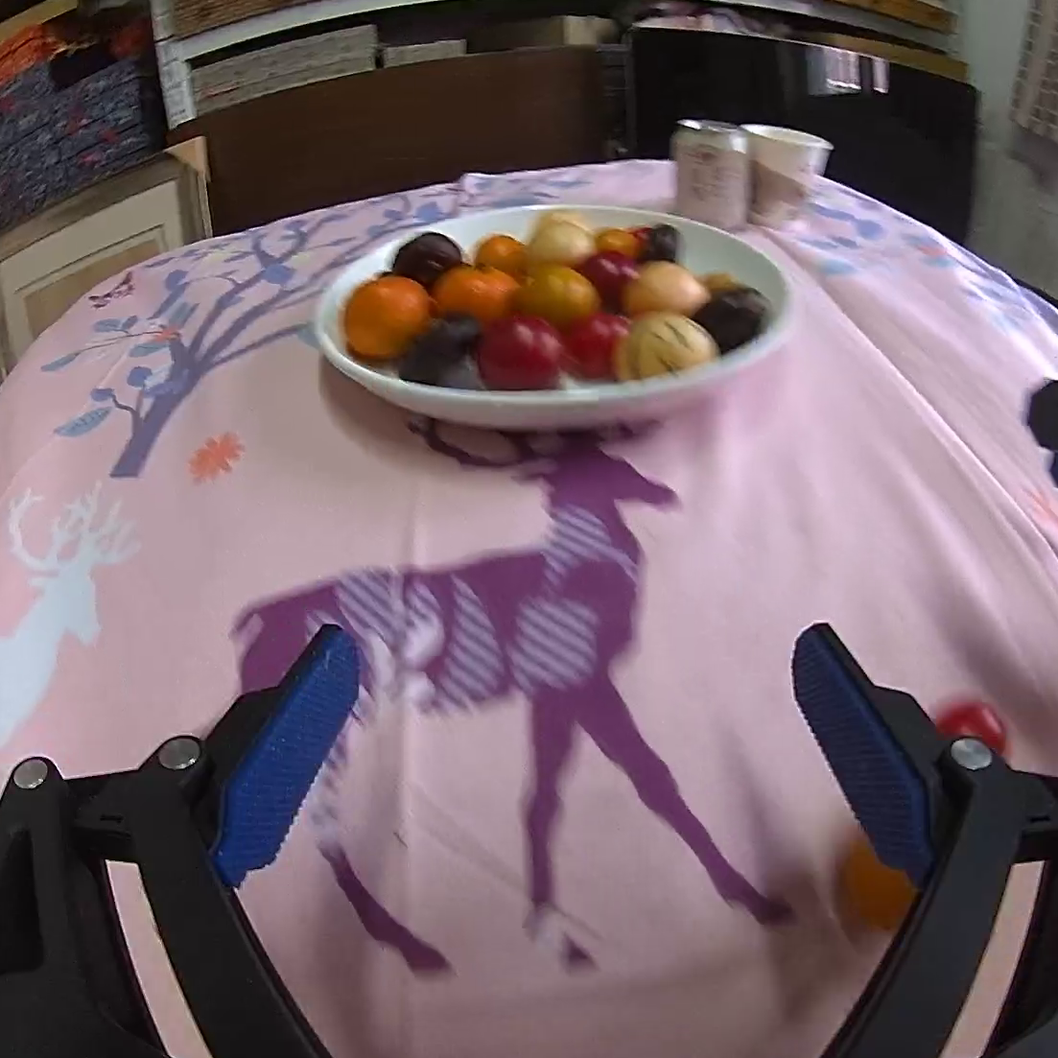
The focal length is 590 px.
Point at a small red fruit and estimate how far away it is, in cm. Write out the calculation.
Location: (522, 351)
Opposite edges: (476, 352), (564, 352)
Size in the image = 564 − 476 = 88 px
True size ≈ 3.6 cm
Depth = focal length × true size / size in the image = 590 × 3.6 / 88 = 24.1 cm
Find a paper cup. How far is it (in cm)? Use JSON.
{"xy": [787, 160], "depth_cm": 41.3}
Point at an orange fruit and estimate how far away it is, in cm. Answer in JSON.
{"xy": [468, 291], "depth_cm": 27.0}
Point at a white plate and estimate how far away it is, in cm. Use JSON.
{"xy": [708, 251], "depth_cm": 35.6}
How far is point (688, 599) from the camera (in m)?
0.187
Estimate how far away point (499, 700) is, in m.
0.162
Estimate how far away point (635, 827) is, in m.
0.132
